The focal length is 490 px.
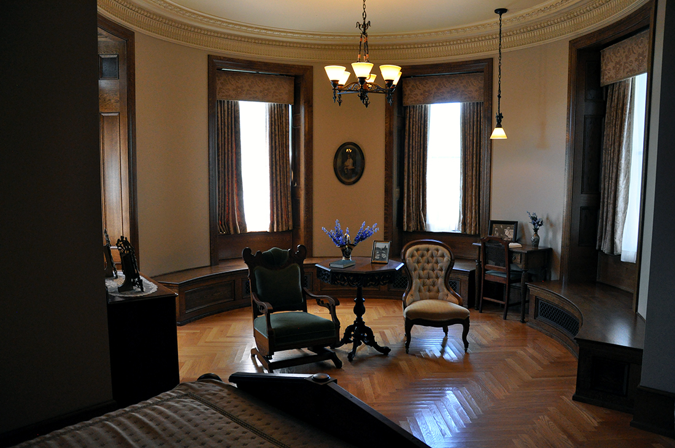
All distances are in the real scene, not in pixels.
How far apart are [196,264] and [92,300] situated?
353cm

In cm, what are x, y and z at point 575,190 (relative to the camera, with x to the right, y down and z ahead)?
(271, -38, 557)

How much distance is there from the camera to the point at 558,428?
327cm

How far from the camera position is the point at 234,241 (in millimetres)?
6910

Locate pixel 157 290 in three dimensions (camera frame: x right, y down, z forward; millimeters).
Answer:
(-1230, 457, 3338)

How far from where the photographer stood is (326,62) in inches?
272

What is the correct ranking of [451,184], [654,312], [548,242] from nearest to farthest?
[654,312]
[548,242]
[451,184]

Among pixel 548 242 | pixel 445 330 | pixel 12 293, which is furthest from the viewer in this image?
pixel 548 242

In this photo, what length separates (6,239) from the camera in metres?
2.47

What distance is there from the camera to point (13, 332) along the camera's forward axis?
2500mm

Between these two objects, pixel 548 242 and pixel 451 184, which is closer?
pixel 548 242

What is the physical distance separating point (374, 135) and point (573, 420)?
15.2 feet

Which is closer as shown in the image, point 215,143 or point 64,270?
point 64,270

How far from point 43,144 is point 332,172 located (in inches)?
186

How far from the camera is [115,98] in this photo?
17.8 feet

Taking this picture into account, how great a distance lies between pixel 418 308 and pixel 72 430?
11.1 ft

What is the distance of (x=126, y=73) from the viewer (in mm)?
5340

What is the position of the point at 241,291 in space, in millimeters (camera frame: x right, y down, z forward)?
(-1245, 875, 6336)

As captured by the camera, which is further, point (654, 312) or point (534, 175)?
point (534, 175)

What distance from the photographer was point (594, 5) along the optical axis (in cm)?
507

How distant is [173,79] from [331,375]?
13.3 feet

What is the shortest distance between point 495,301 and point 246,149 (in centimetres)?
387

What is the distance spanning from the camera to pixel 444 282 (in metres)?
5.14
